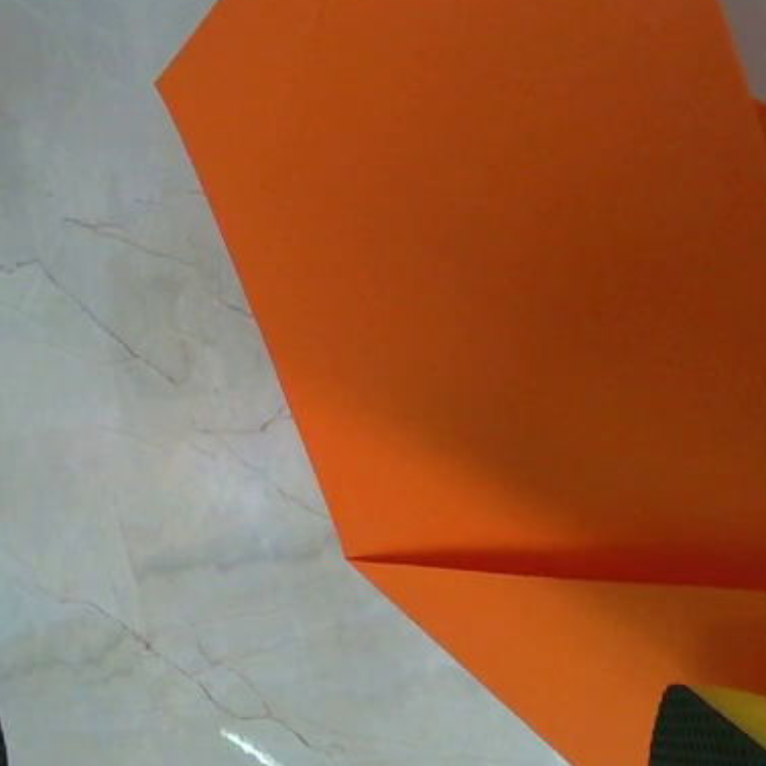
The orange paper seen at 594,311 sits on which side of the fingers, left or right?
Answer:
right
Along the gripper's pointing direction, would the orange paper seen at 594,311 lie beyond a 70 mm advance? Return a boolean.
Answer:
false
